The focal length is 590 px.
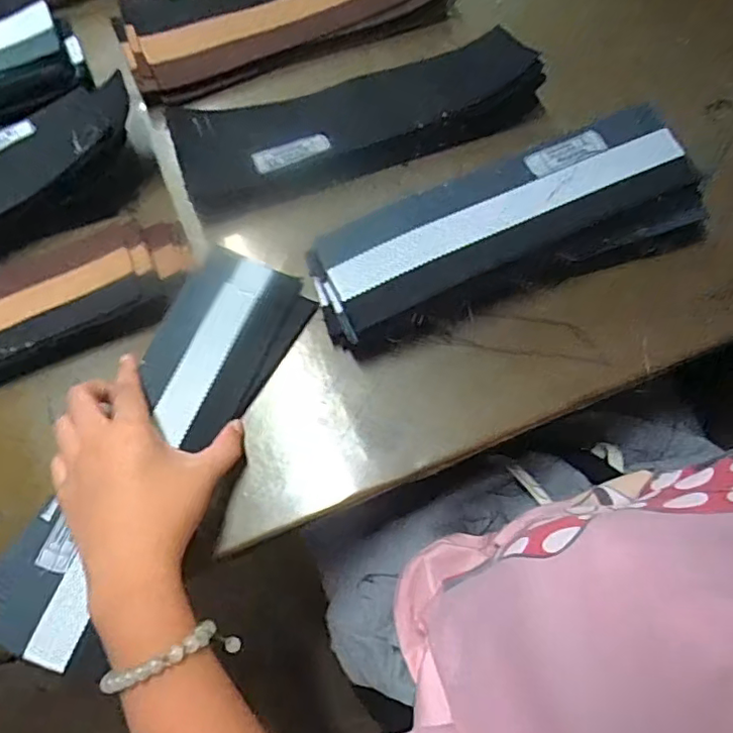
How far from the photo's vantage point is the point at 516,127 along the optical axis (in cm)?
51.6

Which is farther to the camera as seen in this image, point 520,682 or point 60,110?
point 60,110

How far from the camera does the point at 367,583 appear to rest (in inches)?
20.01

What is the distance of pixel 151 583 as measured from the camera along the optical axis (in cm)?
31.2

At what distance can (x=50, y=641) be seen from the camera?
0.367 meters

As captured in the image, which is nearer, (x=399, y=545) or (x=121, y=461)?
(x=121, y=461)

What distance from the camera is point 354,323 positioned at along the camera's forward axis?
0.409 meters

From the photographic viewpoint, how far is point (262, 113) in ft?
1.626

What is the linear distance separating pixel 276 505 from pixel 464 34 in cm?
49.0

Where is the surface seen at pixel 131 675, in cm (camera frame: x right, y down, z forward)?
(-11.8, 15.5, 29.5)

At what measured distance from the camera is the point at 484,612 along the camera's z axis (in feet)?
0.956

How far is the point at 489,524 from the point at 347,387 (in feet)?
0.640

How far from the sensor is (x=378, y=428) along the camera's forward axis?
0.423 m

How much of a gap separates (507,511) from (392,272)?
243 mm

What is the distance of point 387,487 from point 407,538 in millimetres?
130

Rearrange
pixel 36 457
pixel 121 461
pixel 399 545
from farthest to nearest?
pixel 399 545, pixel 36 457, pixel 121 461

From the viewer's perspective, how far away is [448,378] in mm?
436

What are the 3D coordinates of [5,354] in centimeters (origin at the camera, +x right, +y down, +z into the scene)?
(-25.4, -0.8, 41.4)

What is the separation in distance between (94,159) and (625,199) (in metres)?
0.398

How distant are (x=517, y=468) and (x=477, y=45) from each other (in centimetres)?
36.9

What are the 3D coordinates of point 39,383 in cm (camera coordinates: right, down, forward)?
(-23.6, 1.2, 42.6)

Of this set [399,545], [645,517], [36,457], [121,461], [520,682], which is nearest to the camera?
[520,682]

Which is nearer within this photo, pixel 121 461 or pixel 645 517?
pixel 645 517
